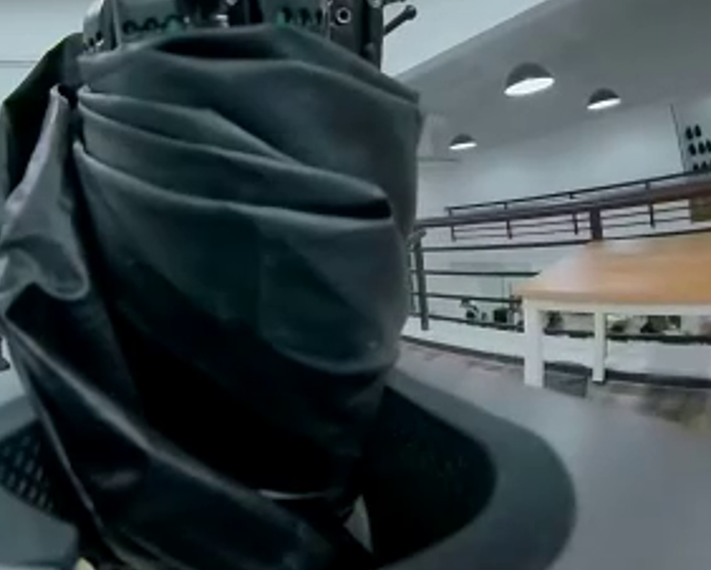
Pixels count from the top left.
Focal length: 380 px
(1) Work out which of point [341, 99] and point [465, 34] is closer to the camera.
Solution: point [341, 99]
(2) What distance is the umbrella at [228, 268] from the camera at?
Solution: 7.3 cm
(3) Length of the straight line joining point [293, 81] and the umbrella at [228, 268]?
Solution: 4.1 cm
(4) Depth of point [150, 119] from the viewer?
Solution: 6.3 cm
(5) Report the depth value at point [293, 81].
Solution: 6.9 cm
(6) does point [344, 316] sit closer to the lens than point [119, 142] does
(Y/N)
Solution: N
